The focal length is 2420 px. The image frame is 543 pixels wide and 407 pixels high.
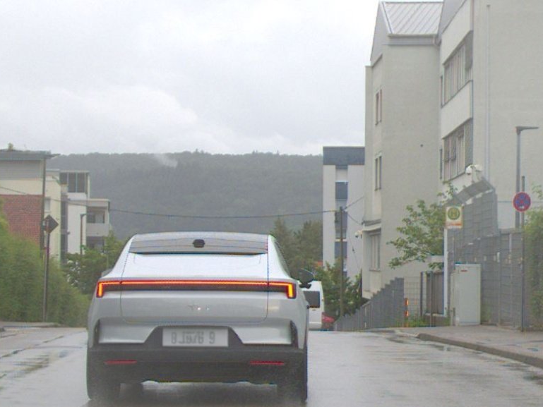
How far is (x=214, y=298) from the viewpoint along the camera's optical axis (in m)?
20.4

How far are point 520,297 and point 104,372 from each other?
119ft

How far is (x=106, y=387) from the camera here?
20.6 meters

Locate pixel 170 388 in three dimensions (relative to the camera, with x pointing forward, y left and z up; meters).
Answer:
(20.43, 0.86, -1.55)

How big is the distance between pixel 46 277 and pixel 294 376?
56412 mm

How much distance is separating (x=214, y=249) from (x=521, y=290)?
116 feet

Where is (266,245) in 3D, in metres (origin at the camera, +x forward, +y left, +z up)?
(20.99, 0.05, -0.37)

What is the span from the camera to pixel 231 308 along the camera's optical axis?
20401mm

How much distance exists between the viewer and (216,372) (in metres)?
20.5

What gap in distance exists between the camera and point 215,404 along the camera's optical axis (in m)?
20.5

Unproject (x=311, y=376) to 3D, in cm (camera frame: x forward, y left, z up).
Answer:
(2057, -34, -146)

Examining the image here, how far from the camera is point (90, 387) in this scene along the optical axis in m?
20.5

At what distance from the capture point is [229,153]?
2042cm

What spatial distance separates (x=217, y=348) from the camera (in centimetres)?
2042

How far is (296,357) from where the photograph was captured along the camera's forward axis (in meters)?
20.4
